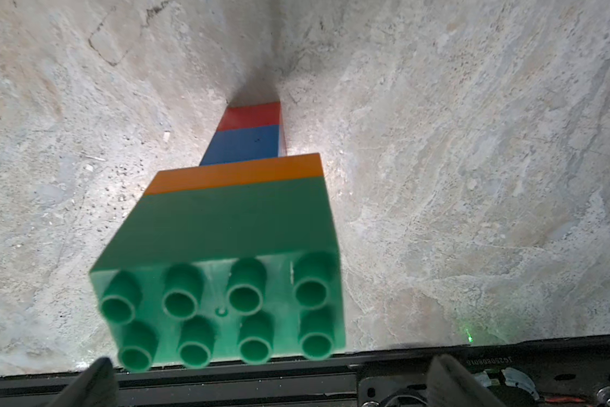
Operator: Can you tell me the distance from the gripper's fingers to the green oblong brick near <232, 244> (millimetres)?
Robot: 35 millimetres in a straight line.
